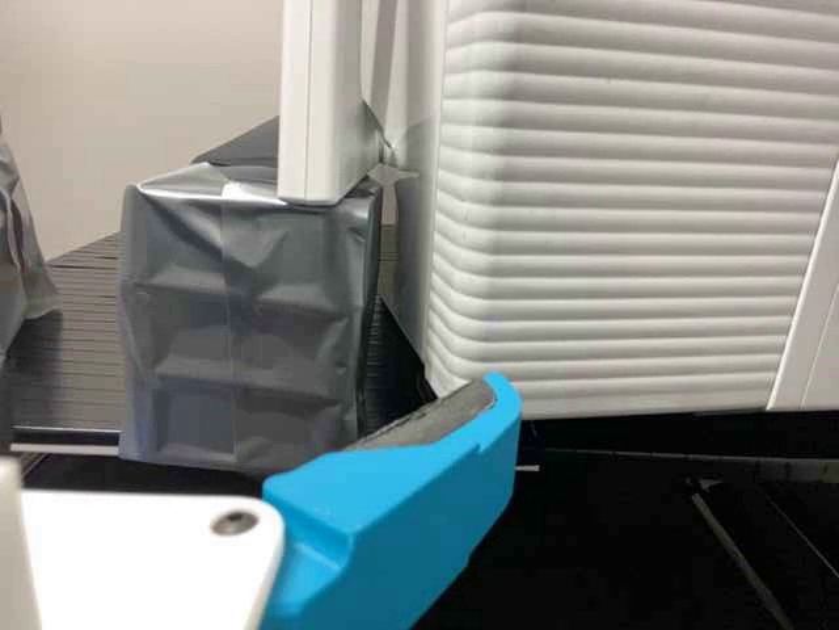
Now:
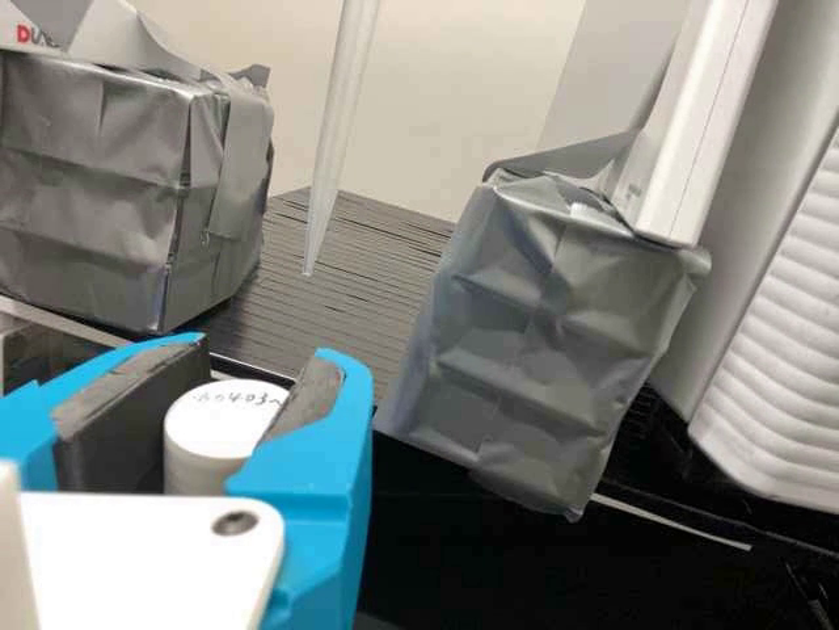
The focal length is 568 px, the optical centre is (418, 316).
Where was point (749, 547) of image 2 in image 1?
[538, 468]
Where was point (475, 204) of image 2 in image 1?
[128, 205]
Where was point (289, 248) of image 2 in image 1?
[95, 296]
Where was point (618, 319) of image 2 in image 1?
[307, 287]
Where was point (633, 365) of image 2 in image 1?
[338, 328]
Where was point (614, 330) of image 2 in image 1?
[307, 298]
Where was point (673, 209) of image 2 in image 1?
[301, 170]
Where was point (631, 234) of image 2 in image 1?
[284, 202]
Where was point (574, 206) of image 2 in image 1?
[228, 187]
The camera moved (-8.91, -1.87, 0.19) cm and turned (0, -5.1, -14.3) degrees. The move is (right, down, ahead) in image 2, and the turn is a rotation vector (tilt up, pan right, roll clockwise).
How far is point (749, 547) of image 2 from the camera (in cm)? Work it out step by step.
Same point in image 1: (538, 468)
Lens distortion: small
Without the rotation = (538, 468) rotated by (0, 5.1, 14.3) degrees = (549, 503)
Shift in x = 549 - 749 = -200 px
Pixels from centre = 549 - 418 = 131 px
Depth = (focal length × move right - pixels from centre × move ahead) / shift = (568 × (-8.91) - 131 × 0.19) / (-200) = (-5060.88 - 24.89) / (-200) = -5085.77 / (-200) = 25.4 cm
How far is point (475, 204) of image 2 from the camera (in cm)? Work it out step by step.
Same point in image 1: (128, 205)
Lens distortion: small
Without the rotation = (128, 205) rotated by (0, 5.1, 14.3) degrees = (223, 150)
Shift in x = 223 - 475 = -252 px
Pixels from centre = 223 - 418 = -195 px
Depth = (focal length × move right - pixels from centre × move ahead) / shift = (568 × (-8.91) - (-195) × 0.19) / (-252) = (-5060.88 - (-37.05)) / (-252) = -5023.83 / (-252) = 19.9 cm
